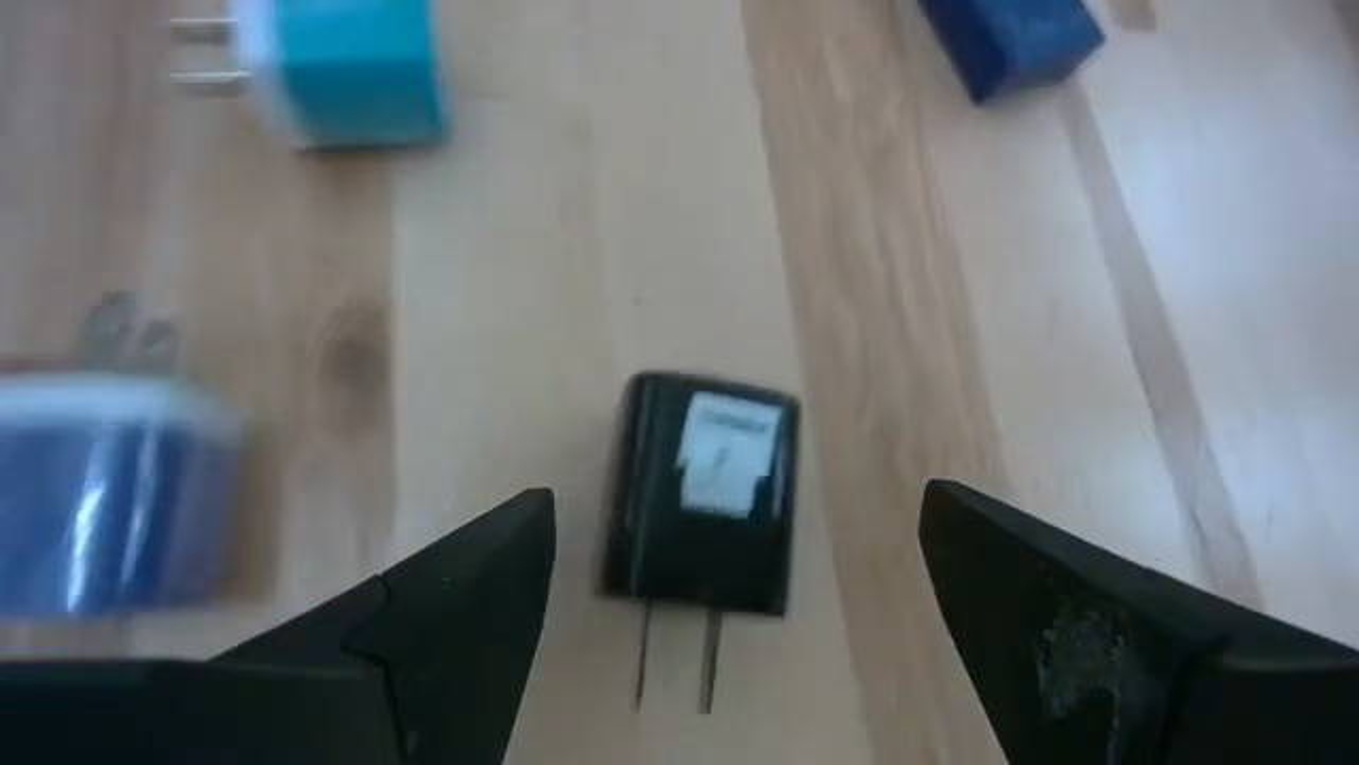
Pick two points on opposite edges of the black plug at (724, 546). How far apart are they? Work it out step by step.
Actual span ~ 3.0 cm
Endpoints: (608, 534), (790, 554)
Span in pixels = sqrt((790 - 608)**2 + (554 - 534)**2) = 183 px
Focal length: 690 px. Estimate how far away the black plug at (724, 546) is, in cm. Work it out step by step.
Distance from the camera = focal length * actual span / span in pixels = 690 * 3.0 / 183 = 11.3 cm
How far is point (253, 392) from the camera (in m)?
0.14
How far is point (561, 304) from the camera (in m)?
0.15
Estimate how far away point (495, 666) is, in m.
0.08
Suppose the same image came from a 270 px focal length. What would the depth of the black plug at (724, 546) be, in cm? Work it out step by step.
Distance from the camera = focal length * actual span / span in pixels = 270 * 3.0 / 183 = 4.4 cm
